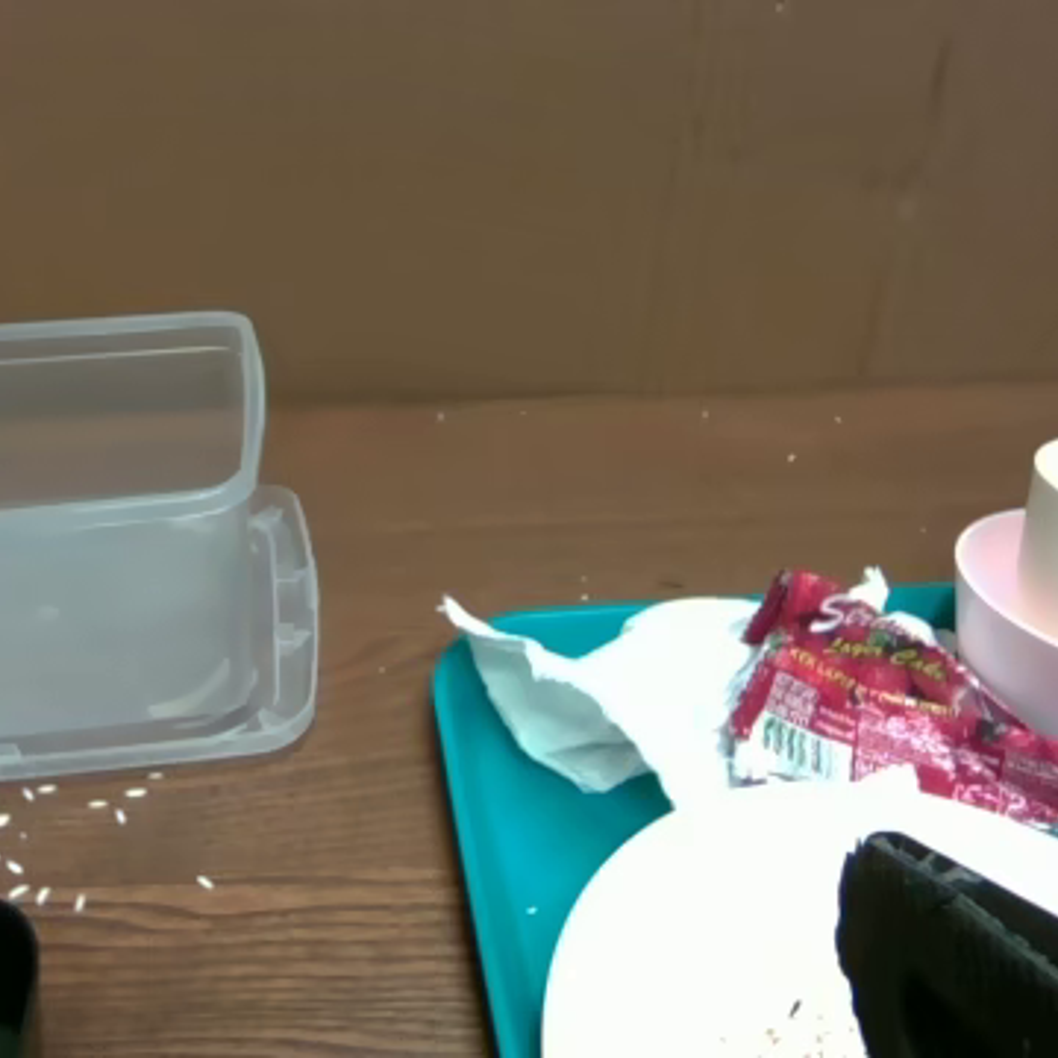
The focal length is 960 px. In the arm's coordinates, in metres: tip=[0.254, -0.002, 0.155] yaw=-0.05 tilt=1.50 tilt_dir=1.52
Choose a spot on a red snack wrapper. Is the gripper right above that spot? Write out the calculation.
Red snack wrapper: at (862, 703)
Going straight down, the gripper lands: below the image
Gap right in the image ≈ 0.144 m
Gap up in the image ≈ 0.162 m
Image right, in the arm's axes = (cos(yaw), sin(yaw)) = (cos(-0.05), sin(-0.05)) = (0.999, -0.050)
Image up, in the arm's axes = (-sin(yaw), cos(yaw)) = (0.050, 0.999)
Move = gap right × image right + gap up × image up = 0.144 × (0.999, -0.050) + 0.162 × (0.050, 0.999) = (0.152, 0.155) m
New position = tip + move = (0.254, -0.002) + (0.152, 0.155) = (0.406, 0.153) m
Length of the move = √(0.152² + 0.155²) = 0.217 m
Lined up (within 0.02 m)? 0.217 ≥ 0.02, so no
